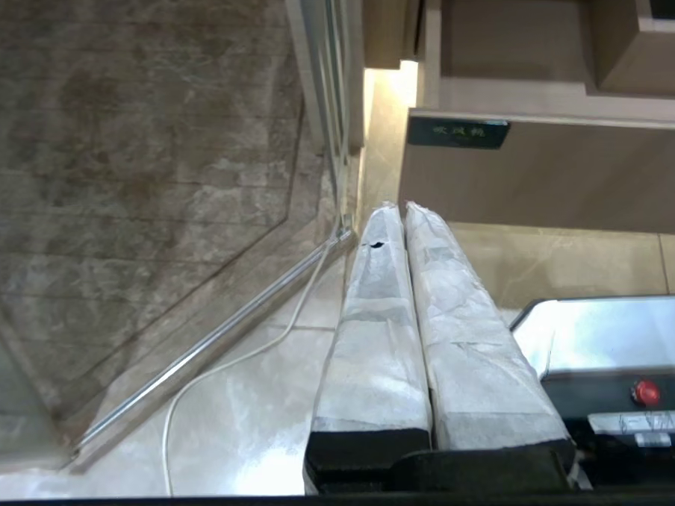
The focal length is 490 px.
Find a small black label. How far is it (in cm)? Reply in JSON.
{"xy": [458, 132], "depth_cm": 42.9}
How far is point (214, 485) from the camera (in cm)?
63.8
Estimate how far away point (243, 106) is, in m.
0.865
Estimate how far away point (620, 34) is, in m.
0.564
